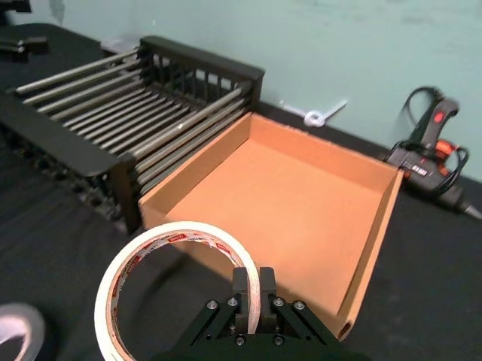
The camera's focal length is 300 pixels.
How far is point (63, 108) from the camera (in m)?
0.398
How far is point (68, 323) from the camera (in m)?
0.224
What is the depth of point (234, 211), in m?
0.315
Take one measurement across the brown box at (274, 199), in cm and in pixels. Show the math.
Actual span ≈ 20.0 cm
Edges: (196, 154), (376, 258)
Span in pixels = √((376 - 196)² + (258 - 154)²) = 208 px
